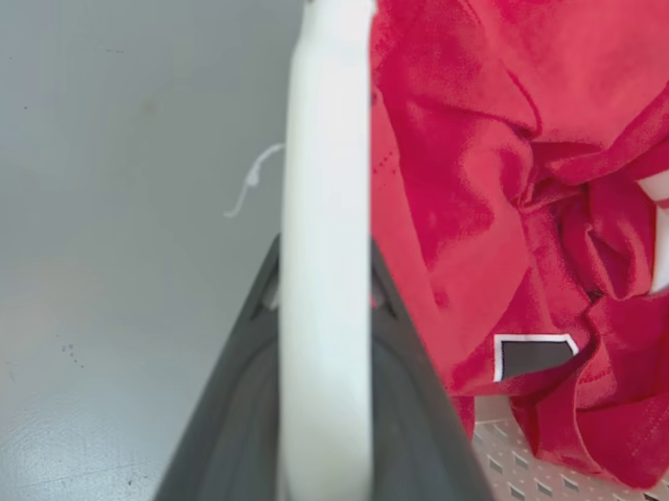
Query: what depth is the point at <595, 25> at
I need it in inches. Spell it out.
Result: five inches
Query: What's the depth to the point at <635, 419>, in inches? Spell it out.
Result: seven inches
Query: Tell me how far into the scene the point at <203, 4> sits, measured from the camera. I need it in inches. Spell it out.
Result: eleven inches
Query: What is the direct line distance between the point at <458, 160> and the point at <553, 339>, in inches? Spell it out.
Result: three inches
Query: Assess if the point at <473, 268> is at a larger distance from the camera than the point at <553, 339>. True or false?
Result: false
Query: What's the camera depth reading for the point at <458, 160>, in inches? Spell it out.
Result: five inches
